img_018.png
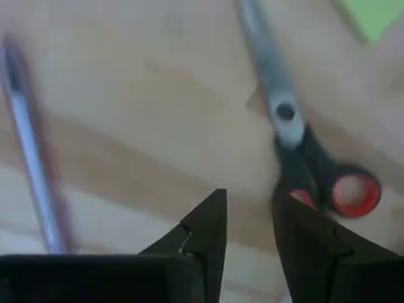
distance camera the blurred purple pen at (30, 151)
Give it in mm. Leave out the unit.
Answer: 151
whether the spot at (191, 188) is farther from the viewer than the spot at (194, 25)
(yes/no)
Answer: yes
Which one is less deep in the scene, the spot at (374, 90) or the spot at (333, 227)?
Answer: spot at (333, 227)
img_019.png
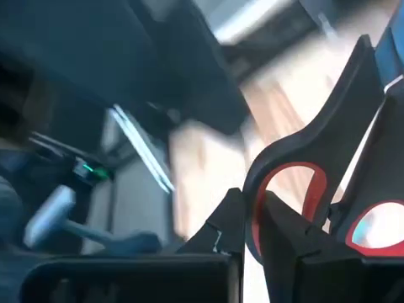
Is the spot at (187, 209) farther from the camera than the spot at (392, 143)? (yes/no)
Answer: yes
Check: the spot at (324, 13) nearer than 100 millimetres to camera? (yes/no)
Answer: no
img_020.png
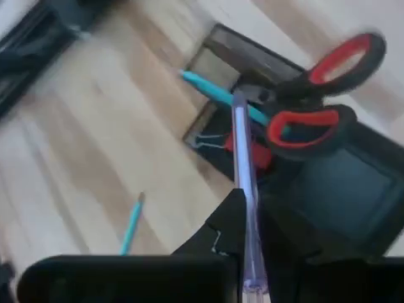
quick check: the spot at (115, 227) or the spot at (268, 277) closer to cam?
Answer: spot at (268, 277)
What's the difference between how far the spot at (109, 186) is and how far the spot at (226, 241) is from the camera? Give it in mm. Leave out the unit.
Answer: 293
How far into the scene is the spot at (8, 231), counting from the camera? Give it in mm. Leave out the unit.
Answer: 414
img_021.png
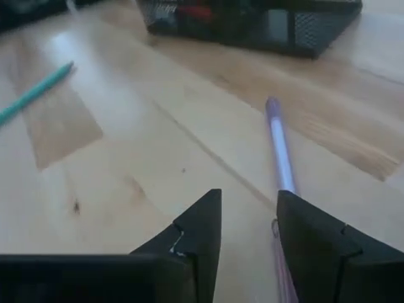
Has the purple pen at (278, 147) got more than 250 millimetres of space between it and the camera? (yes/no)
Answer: no
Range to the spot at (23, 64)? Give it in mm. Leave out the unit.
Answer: 343
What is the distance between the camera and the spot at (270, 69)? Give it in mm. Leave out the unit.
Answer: 208
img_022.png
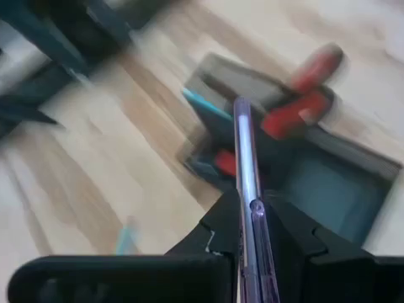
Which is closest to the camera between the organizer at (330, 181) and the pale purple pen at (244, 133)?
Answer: pale purple pen
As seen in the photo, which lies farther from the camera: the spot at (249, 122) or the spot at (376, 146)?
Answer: spot at (376, 146)
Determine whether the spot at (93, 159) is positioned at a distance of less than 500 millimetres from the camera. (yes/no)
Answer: yes
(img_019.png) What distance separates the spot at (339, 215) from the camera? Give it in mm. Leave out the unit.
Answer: 105
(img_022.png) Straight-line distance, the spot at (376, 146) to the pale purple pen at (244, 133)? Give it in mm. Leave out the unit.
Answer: 237
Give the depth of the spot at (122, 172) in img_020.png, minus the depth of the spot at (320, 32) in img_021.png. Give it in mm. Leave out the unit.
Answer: 150
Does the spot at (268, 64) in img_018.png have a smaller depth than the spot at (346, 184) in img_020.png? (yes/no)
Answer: yes
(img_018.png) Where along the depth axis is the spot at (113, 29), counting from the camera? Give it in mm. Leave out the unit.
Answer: 134
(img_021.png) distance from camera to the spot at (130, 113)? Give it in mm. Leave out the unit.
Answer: 209
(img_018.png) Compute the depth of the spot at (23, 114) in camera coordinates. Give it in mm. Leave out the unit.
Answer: 142
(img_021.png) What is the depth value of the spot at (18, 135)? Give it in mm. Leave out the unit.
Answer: 224
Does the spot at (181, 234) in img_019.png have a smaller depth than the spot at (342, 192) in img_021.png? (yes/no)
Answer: no
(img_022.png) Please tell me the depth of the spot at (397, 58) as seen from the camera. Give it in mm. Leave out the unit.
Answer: 324
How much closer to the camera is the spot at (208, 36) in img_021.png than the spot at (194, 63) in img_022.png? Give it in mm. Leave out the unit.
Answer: 150
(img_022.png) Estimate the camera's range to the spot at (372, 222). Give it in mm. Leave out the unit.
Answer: 265
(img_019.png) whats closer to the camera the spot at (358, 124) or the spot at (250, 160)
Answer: spot at (358, 124)
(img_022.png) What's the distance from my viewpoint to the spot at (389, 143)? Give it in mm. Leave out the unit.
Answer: 290
